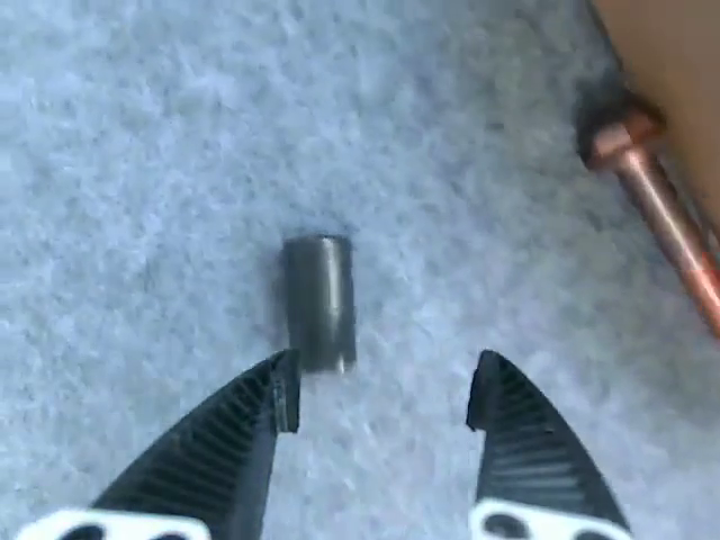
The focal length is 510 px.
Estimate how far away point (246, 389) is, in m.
0.109
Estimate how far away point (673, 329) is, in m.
0.155
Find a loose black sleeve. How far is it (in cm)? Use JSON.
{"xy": [318, 299], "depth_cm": 13.7}
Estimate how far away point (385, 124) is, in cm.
14.6
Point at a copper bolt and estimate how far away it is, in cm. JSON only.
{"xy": [658, 208], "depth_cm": 13.7}
